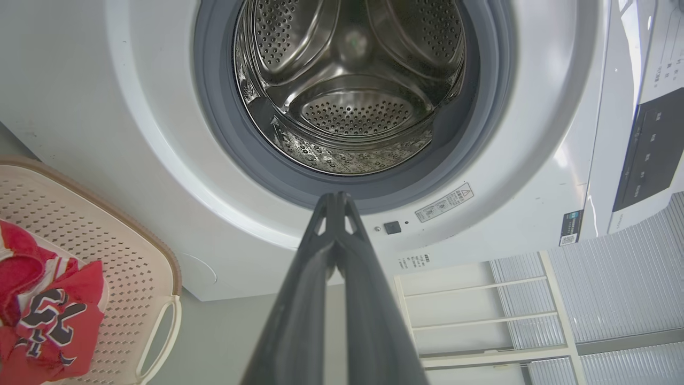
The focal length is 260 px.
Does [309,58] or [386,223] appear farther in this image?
[309,58]

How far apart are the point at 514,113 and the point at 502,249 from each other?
0.688 feet

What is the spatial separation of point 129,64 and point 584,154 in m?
0.53

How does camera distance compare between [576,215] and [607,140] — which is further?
[576,215]

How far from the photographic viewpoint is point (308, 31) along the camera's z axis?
602mm

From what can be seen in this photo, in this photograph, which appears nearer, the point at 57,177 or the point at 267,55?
the point at 57,177

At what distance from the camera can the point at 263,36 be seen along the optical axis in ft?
2.04

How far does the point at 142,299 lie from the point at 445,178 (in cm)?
49.7

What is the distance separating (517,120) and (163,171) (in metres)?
0.45

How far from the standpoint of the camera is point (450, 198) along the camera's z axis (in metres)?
0.36

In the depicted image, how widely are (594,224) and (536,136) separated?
0.17 metres

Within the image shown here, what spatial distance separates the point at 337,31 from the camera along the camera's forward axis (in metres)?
0.59

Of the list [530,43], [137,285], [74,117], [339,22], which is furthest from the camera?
[339,22]

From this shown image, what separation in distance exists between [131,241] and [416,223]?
42.7cm

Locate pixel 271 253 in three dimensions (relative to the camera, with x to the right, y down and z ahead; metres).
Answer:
(-0.115, 0.114, 0.439)

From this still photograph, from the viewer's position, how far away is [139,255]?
1.331ft

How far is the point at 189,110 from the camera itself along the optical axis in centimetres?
32.5

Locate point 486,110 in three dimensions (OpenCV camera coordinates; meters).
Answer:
(0.160, -0.082, 0.287)

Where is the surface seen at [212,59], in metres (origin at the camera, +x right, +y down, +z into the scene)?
(-0.140, -0.139, 0.288)

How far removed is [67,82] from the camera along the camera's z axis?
0.969 ft

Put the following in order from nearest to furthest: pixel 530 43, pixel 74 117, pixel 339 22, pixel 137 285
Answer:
pixel 530 43, pixel 74 117, pixel 137 285, pixel 339 22

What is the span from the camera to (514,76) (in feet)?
0.88

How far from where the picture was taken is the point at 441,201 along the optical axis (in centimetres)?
37.0
